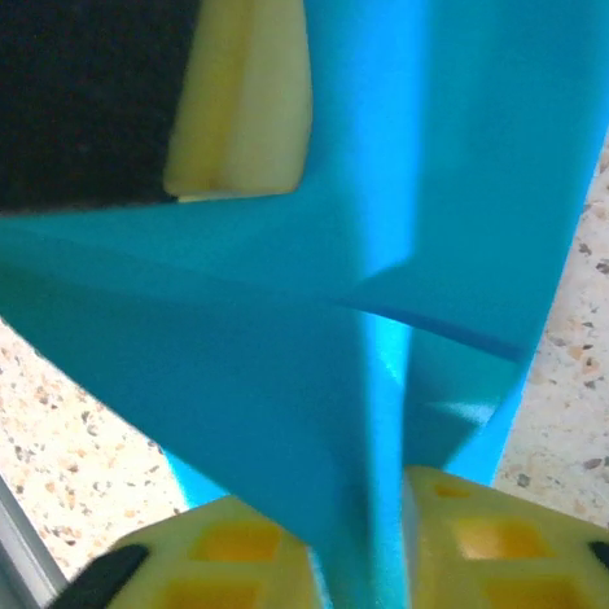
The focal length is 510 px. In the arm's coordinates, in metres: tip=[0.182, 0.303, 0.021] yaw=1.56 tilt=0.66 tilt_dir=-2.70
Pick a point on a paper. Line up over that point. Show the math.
Paper: pixel (459, 180)
Spot straight below the gripper: (364, 491)
Error right in the image ≈ 0.019 m
Error up in the image ≈ 0.056 m
Image right, in the arm's axes = (cos(yaw), sin(yaw)) = (cos(1.56), sin(1.56)) = (0.011, 1.000)
Image up, in the arm's axes = (-sin(yaw), cos(yaw)) = (-1.000, 0.011)
Move = error right * image right + error up * image up = 0.019 * (0.011, 1.000) + 0.056 * (-1.000, 0.011) = (-0.056, 0.020) m
New position = tip + move = (0.182, 0.303) + (-0.056, 0.020) = (0.126, 0.323) m
Length of the move = sqrt((-0.056)^2 + 0.020^2) = 0.059 m
Already lined up (within 0.02 m)? 0.059 >= 0.02, so no
